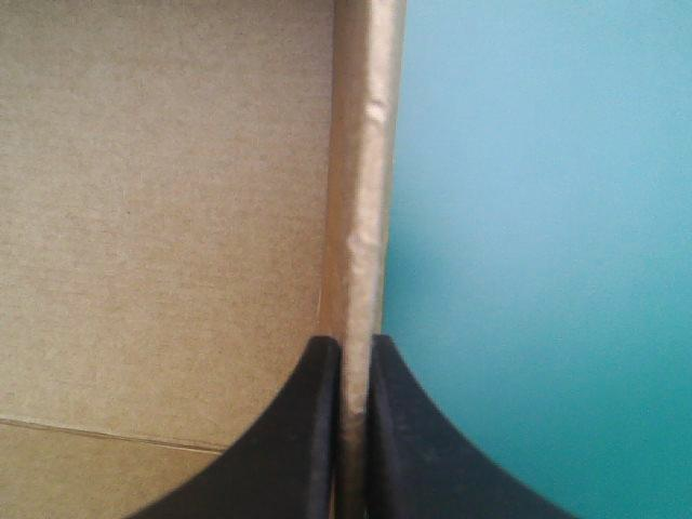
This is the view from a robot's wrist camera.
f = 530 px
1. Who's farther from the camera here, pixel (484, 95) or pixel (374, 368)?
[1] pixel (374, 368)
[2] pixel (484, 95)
[2] pixel (484, 95)
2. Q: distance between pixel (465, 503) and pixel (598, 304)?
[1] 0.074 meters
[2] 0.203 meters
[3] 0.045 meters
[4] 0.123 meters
[2] 0.203 meters
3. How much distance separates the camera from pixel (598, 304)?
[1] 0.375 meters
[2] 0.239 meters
[2] 0.239 meters
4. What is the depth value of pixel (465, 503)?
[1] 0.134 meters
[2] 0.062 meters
[2] 0.062 meters
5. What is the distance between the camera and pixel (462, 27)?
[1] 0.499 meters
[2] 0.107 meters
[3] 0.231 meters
[3] 0.231 meters
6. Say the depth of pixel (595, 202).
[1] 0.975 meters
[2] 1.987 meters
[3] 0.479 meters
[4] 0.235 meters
[4] 0.235 meters
